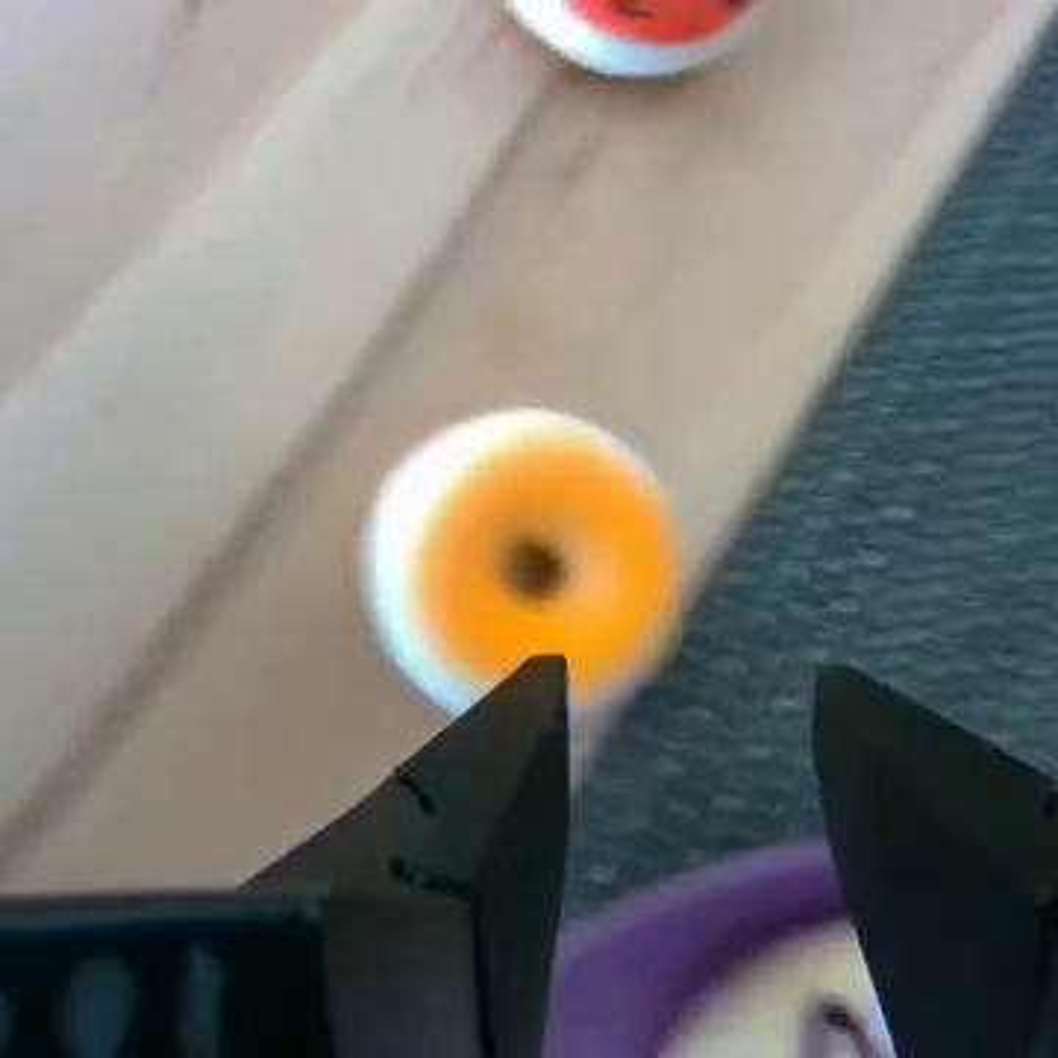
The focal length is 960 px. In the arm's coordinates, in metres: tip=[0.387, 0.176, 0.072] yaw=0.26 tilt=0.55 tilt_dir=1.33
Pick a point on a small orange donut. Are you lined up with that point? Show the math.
Small orange donut: at (524, 559)
Where the gripper would land: (609, 693)
Error right in the image ≈ -0.013 m
Error up in the image ≈ 0.021 m
Image right, in the arm's axes = (cos(yaw), sin(yaw)) = (cos(0.26), sin(0.26)) = (0.966, 0.257)
Image up, in the arm's axes = (-sin(yaw), cos(yaw)) = (-0.257, 0.966)
Move = error right × image right + error up × image up = -0.013 × (0.966, 0.257) + 0.021 × (-0.257, 0.966) = (-0.018, 0.017) m
New position = tip + move = (0.387, 0.176) + (-0.018, 0.017) = (0.369, 0.193) m
Distance to move = √((-0.018)² + 0.017²) = 0.025 m
Lined up (within 0.02 m)? 0.025 ≥ 0.02, so no
